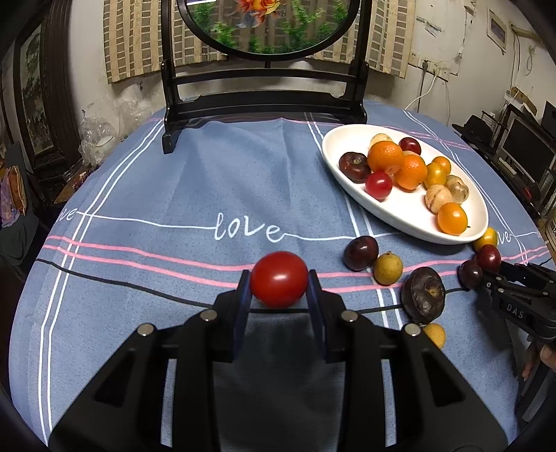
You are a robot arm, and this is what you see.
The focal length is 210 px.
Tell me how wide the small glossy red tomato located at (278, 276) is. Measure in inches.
Approximately 1.1 inches
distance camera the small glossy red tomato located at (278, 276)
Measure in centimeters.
Approximately 10.2 centimeters
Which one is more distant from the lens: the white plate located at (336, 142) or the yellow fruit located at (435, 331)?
The white plate
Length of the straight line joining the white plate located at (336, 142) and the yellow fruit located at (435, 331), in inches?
Approximately 10.2 inches
